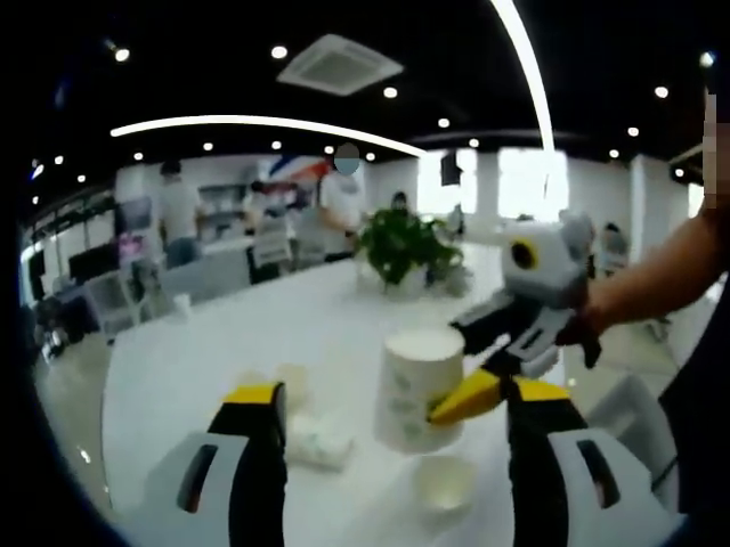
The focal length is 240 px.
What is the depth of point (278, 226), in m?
2.735
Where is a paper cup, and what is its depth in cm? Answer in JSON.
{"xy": [422, 369], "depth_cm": 13.4}
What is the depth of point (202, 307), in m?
0.774
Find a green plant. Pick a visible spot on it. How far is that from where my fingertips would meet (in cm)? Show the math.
Where the fingertips would meet: at (384, 374), depth ~ 12.4 cm
Green plant: at (396, 242), depth ~ 76.8 cm
Forward = object depth - fingertip depth = 76.8 - 12.4 = 64.4 cm
Right of the fingertips ~ 2.5 cm
Down from the fingertips ~ -17.2 cm
Straight-line distance = sqrt(forward**2 + right**2 + down**2) = sqrt(64.4**2 + 2.5**2 + (-17.2)**2) = 66.7 cm
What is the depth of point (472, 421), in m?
0.343
